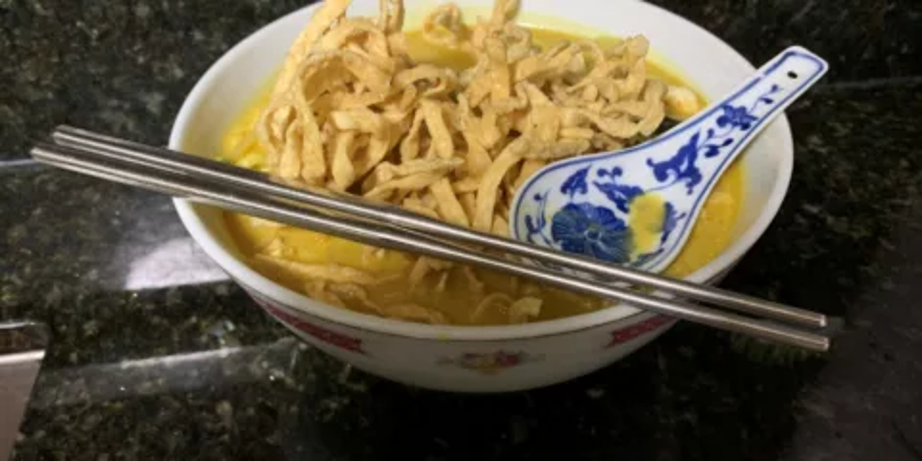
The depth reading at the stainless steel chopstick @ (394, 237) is 15 in.
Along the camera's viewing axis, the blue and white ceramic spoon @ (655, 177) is 18 in out.
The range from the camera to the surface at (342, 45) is 18 in.
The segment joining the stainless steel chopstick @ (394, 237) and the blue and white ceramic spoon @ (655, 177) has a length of 5 in.
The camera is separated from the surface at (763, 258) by 20 in.
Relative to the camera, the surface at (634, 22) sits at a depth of 20 in.
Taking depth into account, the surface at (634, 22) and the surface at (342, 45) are 5 in apart.
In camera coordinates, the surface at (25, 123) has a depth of 22 in.
